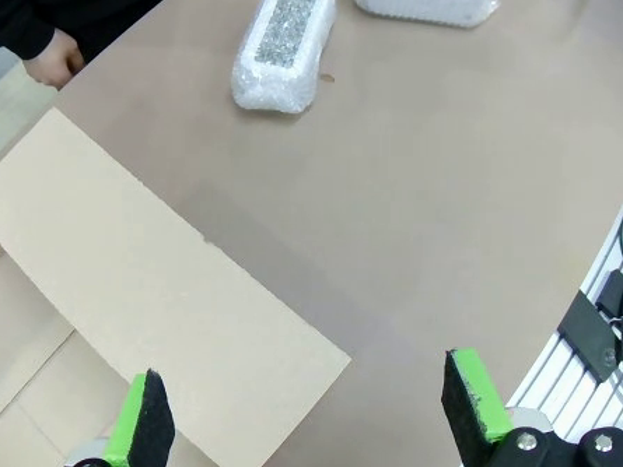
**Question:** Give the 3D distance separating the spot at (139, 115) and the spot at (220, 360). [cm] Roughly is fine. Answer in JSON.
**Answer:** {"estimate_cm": 31}

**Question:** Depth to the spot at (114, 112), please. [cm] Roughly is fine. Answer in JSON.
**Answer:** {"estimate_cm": 53}

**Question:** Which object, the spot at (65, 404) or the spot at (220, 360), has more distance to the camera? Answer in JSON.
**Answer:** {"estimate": "spot at (65, 404)"}

